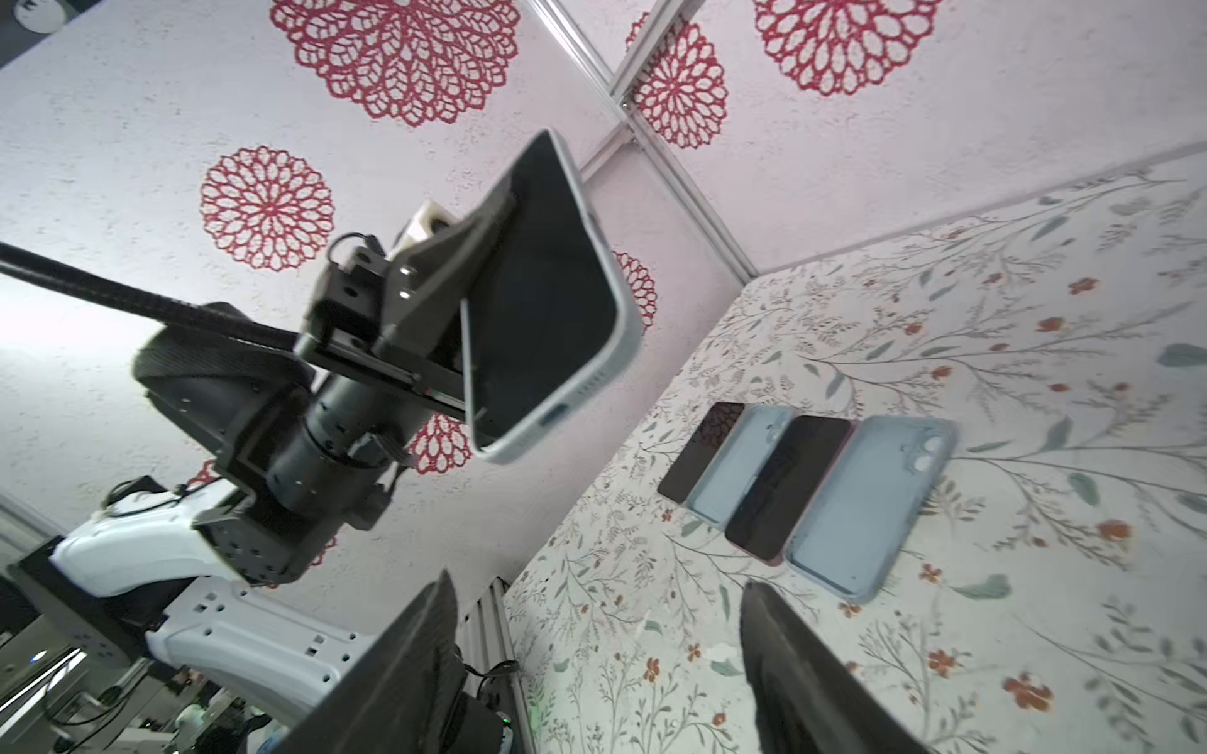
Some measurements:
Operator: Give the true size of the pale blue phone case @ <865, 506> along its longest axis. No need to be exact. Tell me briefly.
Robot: In real life, the pale blue phone case @ <865, 506> is about 15 cm long.
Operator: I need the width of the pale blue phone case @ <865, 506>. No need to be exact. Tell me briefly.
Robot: The pale blue phone case @ <865, 506> measures 7 cm across.
